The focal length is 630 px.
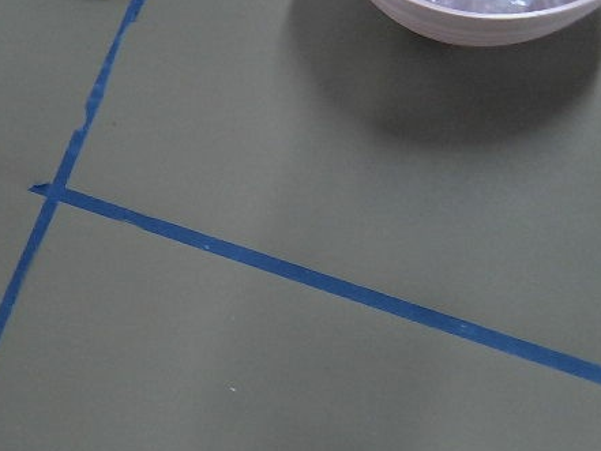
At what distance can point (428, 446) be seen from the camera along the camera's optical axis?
0.363 metres

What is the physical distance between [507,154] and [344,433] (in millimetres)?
198

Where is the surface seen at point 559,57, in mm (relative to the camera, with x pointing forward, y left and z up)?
(406, -166, 107)

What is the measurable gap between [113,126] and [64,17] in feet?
0.312

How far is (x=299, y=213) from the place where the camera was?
0.400 m

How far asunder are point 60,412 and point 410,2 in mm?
318

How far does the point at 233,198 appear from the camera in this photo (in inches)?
16.02

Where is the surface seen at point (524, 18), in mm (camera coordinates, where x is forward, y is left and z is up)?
(324, -114, 106)

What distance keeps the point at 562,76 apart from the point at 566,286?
5.27 inches

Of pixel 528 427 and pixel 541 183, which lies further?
pixel 541 183

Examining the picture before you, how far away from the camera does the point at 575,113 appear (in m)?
0.396

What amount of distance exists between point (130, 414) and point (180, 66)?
0.759 feet

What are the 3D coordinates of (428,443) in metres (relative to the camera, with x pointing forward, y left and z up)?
(0.363, -0.073, -0.125)

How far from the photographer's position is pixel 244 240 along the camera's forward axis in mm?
400

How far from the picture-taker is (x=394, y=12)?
0.364m

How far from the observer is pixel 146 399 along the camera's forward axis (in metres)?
0.384

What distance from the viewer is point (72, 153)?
0.426 metres

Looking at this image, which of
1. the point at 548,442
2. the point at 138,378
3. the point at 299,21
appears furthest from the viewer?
the point at 299,21

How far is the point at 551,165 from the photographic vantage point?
1.282 ft

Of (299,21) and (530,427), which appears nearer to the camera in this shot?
(530,427)

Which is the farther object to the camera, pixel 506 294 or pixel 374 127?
pixel 374 127

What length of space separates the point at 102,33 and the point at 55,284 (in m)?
0.179

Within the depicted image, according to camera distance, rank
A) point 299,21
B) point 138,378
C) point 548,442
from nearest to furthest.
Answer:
point 548,442, point 138,378, point 299,21
